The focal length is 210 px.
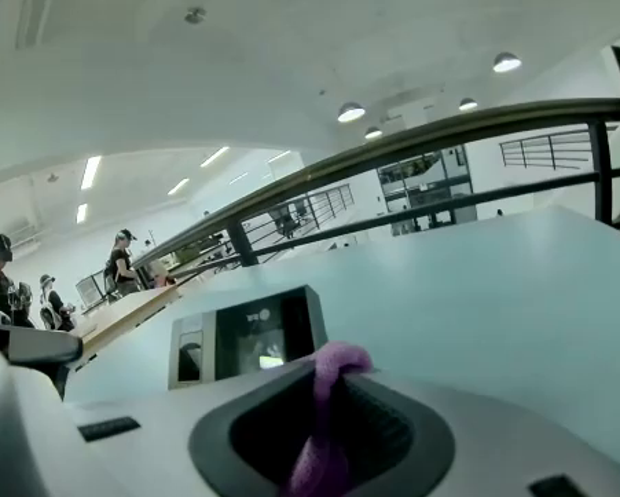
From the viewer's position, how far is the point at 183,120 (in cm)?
221.3

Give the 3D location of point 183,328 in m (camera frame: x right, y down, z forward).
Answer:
(-0.126, 0.077, 0.180)

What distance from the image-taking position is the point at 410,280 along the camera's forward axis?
316 mm

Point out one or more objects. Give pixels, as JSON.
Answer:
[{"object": "cloth", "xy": [320, 460]}]

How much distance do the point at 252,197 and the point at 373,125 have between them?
6.001 meters

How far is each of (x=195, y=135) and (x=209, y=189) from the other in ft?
11.646

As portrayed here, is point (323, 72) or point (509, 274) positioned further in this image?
point (323, 72)

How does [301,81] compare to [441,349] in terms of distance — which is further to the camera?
[301,81]

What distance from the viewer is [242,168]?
5.541 m

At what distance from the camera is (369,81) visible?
3704 millimetres

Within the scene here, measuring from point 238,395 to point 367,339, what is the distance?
195 mm

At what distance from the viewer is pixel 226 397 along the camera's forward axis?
0.063m

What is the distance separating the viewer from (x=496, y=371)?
0.380 feet

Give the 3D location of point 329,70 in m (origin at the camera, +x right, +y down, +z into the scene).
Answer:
(0.310, -3.383, 3.239)

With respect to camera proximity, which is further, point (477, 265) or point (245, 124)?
point (245, 124)

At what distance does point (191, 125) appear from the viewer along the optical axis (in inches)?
92.05

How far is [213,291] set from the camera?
67.6 centimetres

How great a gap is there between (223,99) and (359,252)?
3.323 m
